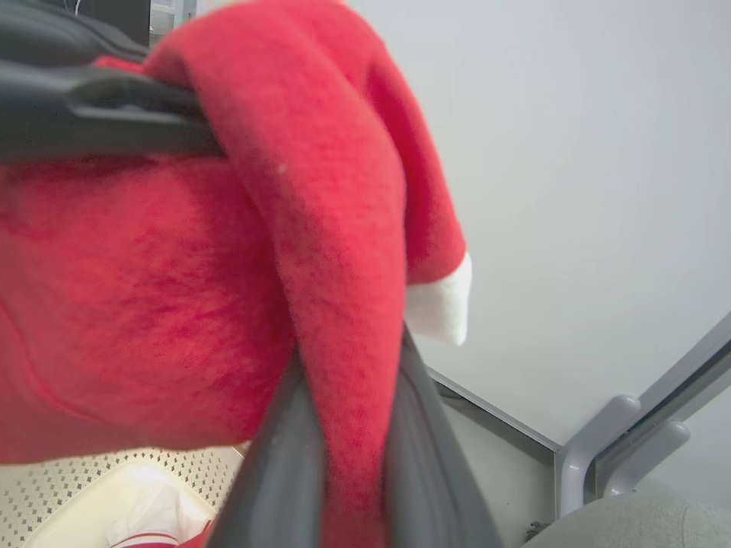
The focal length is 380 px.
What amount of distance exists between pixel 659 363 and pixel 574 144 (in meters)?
0.347

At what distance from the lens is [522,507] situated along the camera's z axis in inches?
25.14

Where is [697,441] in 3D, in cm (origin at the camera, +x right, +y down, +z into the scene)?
(51.3, 26.0, 56.2)

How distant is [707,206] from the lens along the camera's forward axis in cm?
45.0

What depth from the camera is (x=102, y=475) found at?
1.520 ft

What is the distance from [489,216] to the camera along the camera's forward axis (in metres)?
0.572

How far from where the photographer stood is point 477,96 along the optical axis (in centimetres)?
51.6

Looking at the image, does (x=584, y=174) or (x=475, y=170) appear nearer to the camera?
(x=584, y=174)

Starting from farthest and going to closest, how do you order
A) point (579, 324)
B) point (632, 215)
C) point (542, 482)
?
1. point (542, 482)
2. point (579, 324)
3. point (632, 215)

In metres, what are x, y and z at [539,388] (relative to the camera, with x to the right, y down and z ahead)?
(0.300, 0.199, 0.647)

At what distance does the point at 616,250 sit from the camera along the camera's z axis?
51.3cm

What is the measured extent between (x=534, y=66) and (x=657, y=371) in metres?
0.473

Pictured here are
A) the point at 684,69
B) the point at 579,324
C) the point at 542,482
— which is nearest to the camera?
the point at 684,69

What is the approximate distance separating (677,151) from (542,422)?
476 mm

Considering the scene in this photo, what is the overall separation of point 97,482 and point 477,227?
634 mm

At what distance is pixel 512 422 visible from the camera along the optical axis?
698 millimetres

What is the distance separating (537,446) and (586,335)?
316mm

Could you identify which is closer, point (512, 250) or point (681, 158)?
point (681, 158)

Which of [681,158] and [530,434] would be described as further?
[530,434]

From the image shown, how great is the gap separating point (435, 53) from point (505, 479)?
719mm

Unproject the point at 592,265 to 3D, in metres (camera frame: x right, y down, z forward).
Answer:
(0.325, -0.013, 0.534)

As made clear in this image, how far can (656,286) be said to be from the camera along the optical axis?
20.00 inches

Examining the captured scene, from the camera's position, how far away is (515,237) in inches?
22.34
